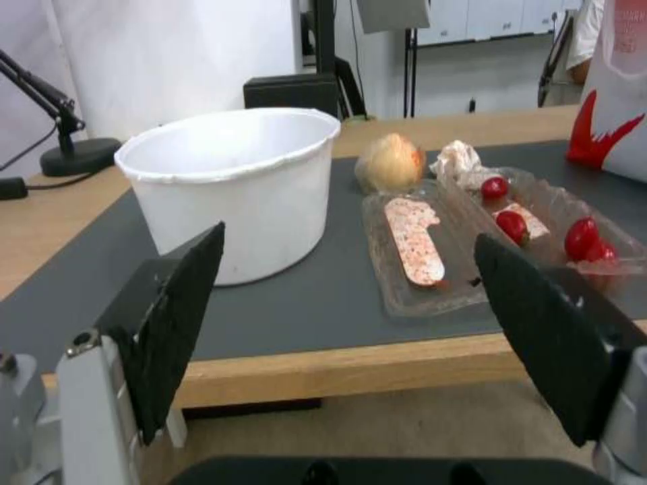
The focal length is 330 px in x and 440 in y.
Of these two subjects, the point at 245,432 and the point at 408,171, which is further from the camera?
the point at 245,432

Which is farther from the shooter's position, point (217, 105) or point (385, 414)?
point (385, 414)

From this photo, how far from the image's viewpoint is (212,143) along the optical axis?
43.1 centimetres

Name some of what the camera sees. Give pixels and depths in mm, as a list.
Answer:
- bowl [236, 188]: 266 mm

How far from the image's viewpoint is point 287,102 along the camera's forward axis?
691mm

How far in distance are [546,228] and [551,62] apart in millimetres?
2174

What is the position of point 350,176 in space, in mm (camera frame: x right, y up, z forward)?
(44, 79, 516)

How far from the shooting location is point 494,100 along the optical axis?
304.5cm

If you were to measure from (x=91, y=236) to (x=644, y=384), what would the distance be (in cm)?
49.7

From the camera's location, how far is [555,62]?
1.937 metres

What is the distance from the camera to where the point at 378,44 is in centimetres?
283.2

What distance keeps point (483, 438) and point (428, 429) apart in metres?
0.169

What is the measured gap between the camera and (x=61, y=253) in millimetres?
379

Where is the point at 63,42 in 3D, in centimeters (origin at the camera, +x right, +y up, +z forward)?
(-59.2, 34.5, 74.0)

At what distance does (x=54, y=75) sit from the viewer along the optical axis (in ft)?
2.422

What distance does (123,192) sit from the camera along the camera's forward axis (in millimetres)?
522

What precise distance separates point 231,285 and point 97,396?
0.259 m

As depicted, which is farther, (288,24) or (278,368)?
(288,24)
